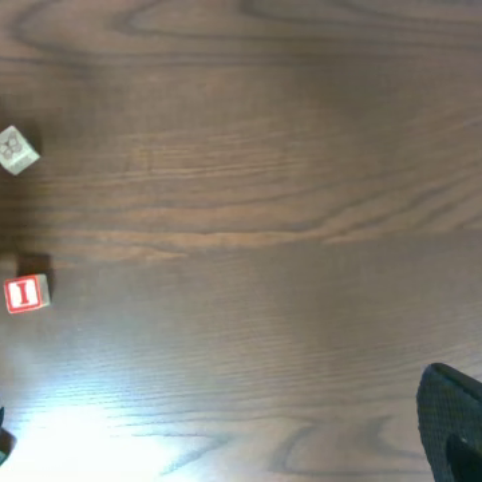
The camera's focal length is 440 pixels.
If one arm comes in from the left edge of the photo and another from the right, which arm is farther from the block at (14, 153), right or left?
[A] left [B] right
[B] right
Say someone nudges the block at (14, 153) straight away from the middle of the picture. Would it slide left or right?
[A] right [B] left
[B] left
